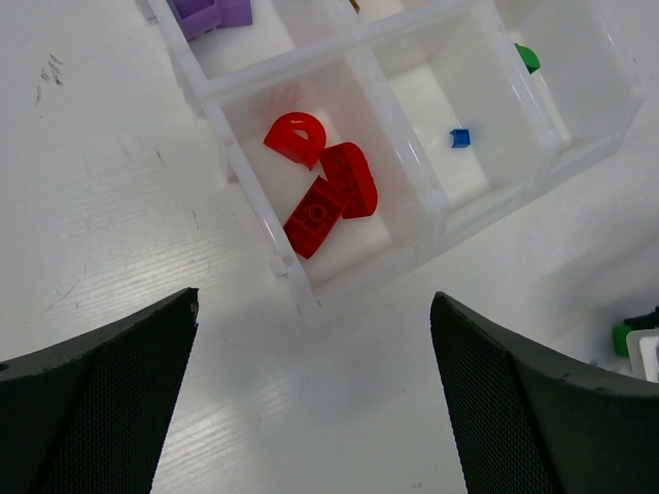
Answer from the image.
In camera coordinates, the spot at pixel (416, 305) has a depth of 14.6 in.
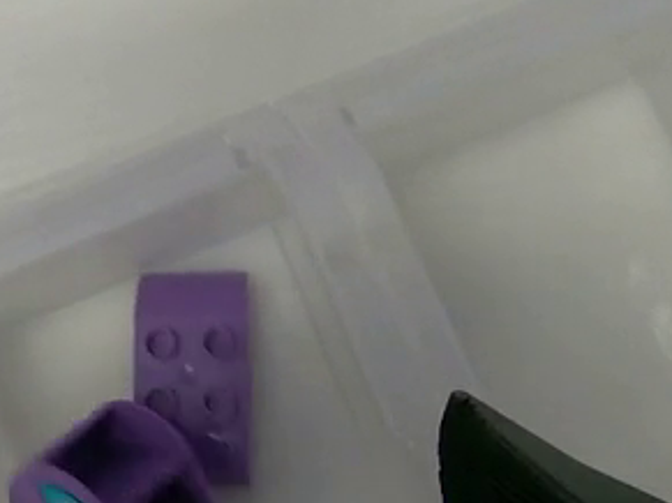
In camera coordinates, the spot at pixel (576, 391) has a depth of 10.7 in.
